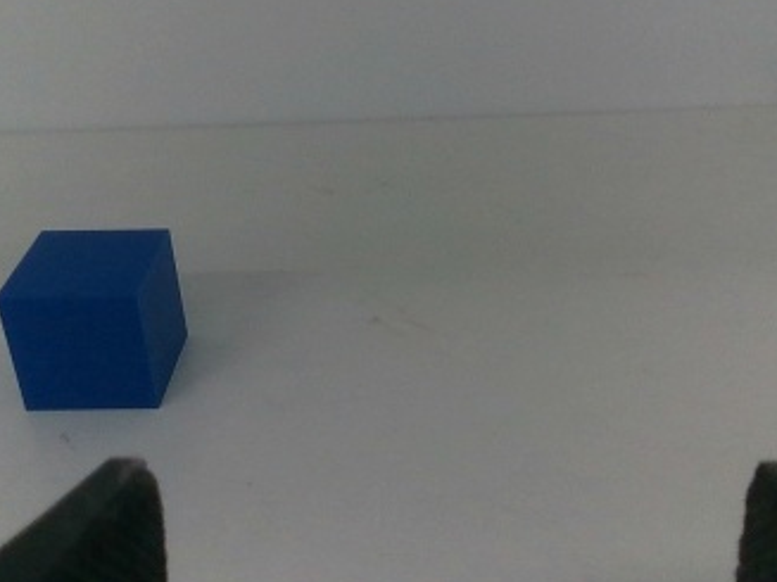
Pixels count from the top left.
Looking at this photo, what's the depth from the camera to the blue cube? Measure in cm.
39.0
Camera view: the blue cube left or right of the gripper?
left
